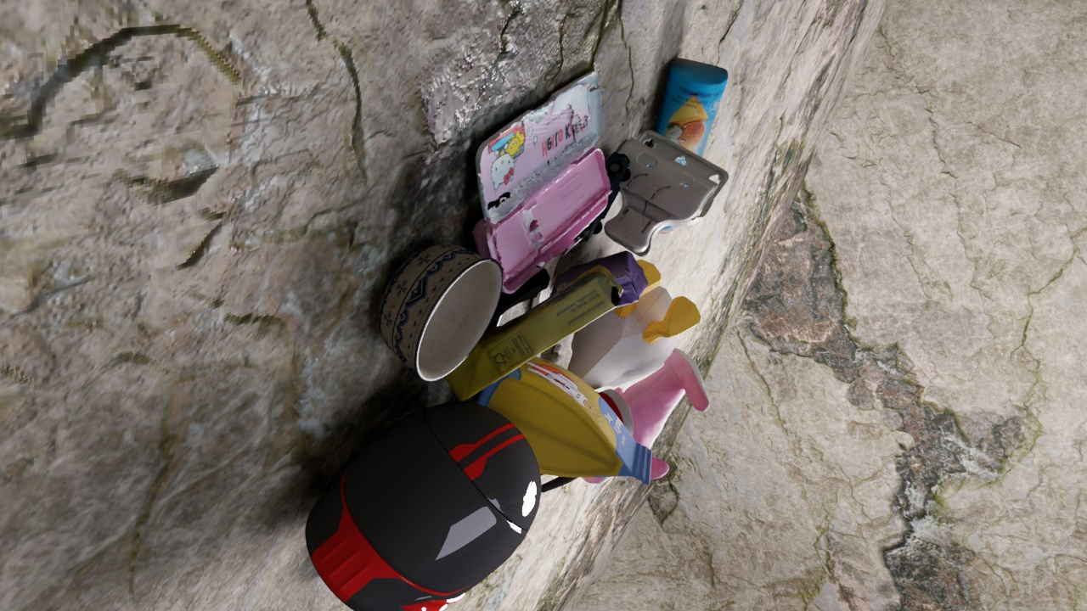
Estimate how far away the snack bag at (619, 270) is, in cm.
92.8
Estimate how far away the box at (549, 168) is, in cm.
73.7
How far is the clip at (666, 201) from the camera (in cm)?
92.8
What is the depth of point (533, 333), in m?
0.741
